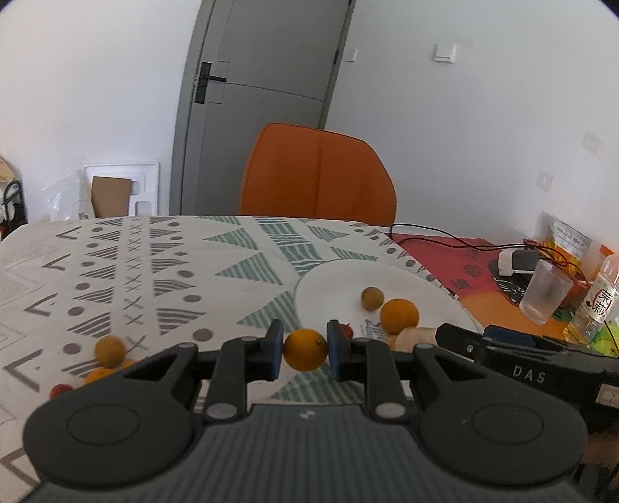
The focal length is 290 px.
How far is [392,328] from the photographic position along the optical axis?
28.3 cm

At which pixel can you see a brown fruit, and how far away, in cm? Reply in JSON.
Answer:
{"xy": [372, 298], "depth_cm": 31.6}

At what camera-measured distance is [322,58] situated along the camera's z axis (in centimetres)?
142.1

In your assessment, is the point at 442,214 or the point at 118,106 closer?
the point at 442,214

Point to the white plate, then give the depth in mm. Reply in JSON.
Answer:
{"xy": [425, 286], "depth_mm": 342}

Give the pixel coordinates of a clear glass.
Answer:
[545,292]

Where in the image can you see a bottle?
(596, 306)

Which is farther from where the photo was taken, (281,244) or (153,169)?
(153,169)

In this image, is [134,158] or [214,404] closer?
[214,404]

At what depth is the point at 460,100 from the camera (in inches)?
32.30

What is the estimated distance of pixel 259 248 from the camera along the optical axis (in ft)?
1.30

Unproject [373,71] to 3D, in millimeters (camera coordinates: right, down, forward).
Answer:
(333, -958, 1220)

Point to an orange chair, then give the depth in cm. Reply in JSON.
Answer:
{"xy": [317, 173], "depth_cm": 79.5}

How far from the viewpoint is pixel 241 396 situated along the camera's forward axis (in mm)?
66

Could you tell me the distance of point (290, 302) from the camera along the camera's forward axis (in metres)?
0.31

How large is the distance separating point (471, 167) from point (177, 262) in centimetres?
93.3

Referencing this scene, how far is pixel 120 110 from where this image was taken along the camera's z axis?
1.12m

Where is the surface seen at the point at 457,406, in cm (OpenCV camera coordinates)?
(3.6, 3.5, 5.6)

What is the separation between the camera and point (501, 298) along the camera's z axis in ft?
1.50

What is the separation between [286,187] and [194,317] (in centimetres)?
53.0

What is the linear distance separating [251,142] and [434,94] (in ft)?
3.37

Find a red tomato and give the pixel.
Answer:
[348,330]

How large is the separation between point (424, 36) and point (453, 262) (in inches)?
41.56
